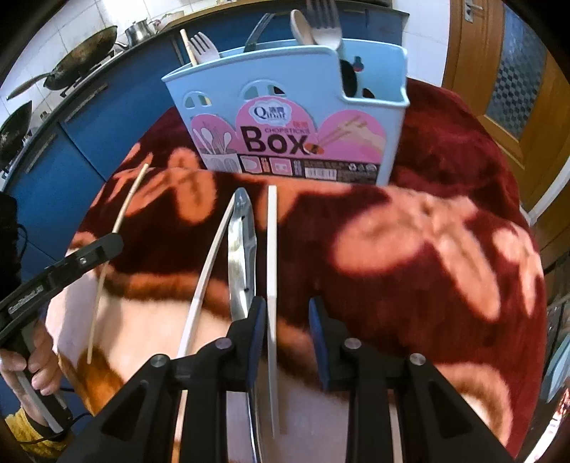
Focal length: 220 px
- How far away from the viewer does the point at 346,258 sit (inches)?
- About 5.4 in.
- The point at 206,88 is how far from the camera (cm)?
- About 12.2 cm.
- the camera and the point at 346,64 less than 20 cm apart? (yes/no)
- Yes.
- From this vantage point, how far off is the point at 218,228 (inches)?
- About 6.4 in.
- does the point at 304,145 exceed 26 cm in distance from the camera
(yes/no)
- No.
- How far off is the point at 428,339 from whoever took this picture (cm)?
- About 10.3 cm.
